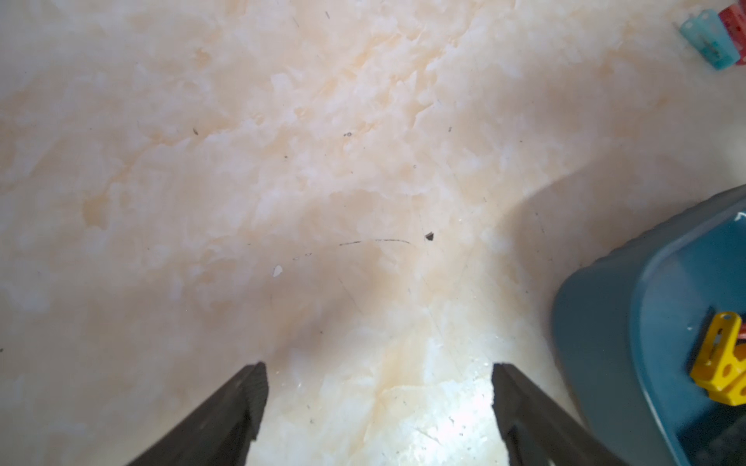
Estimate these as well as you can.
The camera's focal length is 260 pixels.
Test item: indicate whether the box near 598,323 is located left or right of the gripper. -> right
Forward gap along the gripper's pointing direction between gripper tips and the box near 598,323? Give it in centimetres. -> 3.7 cm
